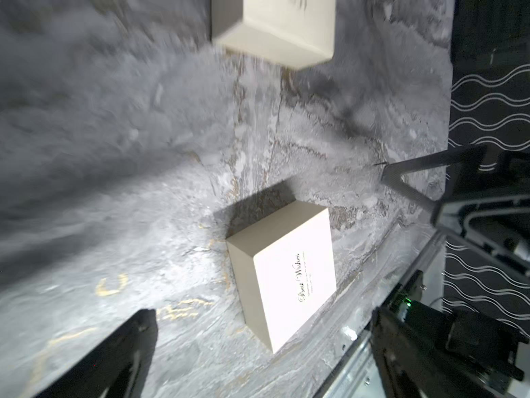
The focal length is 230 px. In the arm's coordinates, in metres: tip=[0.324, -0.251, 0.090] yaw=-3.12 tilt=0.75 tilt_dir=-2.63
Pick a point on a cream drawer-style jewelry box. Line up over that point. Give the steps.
Cream drawer-style jewelry box: at (281, 251)
Where the gripper would land: (191, 260)
Offset right in the image ≈ 0.050 m
Offset up in the image ≈ 0.004 m
Image right, in the arm's axes = (cos(yaw), sin(yaw)) = (cos(-3.12), sin(-3.12)) = (-1.000, -0.022)
Image up, in the arm's axes = (-sin(yaw), cos(yaw)) = (0.022, -1.000)
Move = offset right * image right + offset up * image up = 0.050 * (-1.000, -0.022) + 0.004 * (0.022, -1.000) = (-0.050, -0.005) m
New position = tip + move = (0.324, -0.251) + (-0.050, -0.005) = (0.274, -0.256) m
Length of the move = sqrt((-0.050)^2 + (-0.005)^2) = 0.050 m
Lined up before moving (within 0.02 m)? 0.050 >= 0.02, so no
